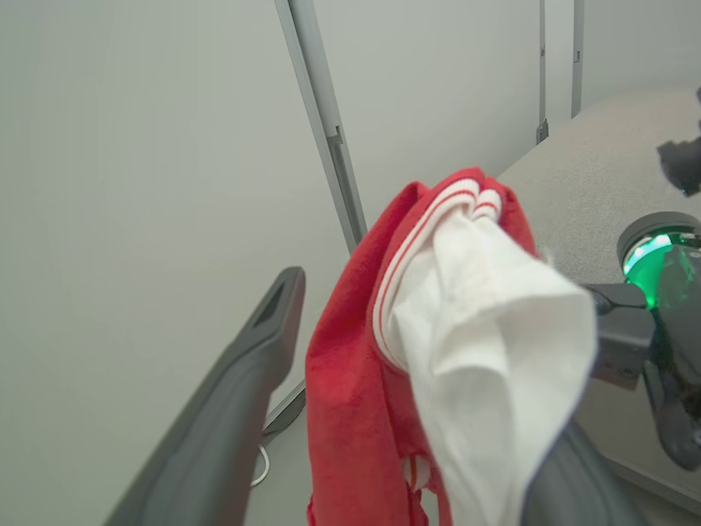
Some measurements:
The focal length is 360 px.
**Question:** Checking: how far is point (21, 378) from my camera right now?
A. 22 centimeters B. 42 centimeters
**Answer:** B

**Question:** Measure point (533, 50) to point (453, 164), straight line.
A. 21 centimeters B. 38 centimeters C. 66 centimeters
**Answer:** C

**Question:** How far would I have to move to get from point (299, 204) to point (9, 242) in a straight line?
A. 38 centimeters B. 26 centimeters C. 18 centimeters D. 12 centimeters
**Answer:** A

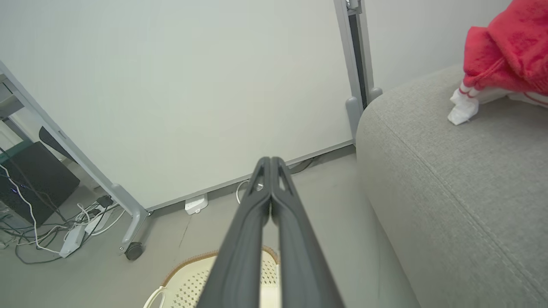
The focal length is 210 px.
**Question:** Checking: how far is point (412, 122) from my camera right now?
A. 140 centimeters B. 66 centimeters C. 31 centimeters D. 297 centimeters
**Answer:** C

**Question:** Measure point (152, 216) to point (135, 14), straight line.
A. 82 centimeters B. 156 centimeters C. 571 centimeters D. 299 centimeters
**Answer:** A

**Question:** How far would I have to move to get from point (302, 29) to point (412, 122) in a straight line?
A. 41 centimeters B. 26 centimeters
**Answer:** A

